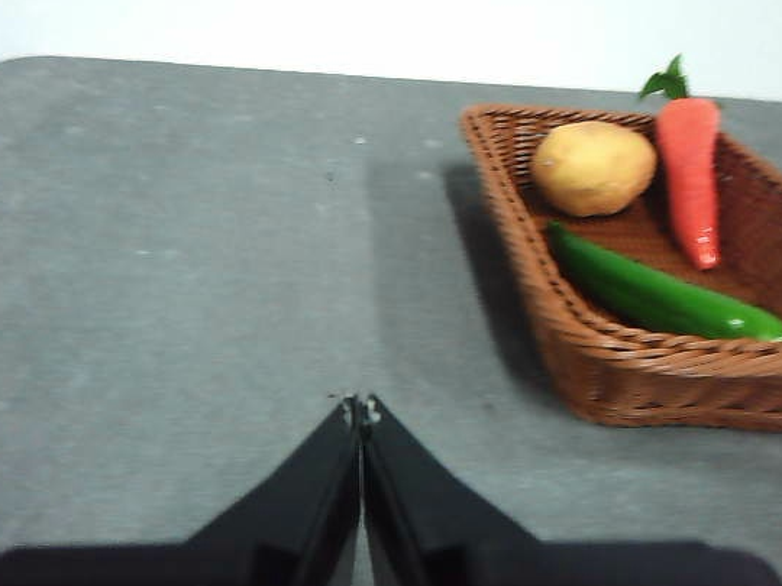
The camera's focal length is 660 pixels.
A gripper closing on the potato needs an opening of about 3.2 in.
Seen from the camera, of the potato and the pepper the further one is the potato.
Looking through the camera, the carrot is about 16.8 in away.
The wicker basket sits 9.7 in from the camera.
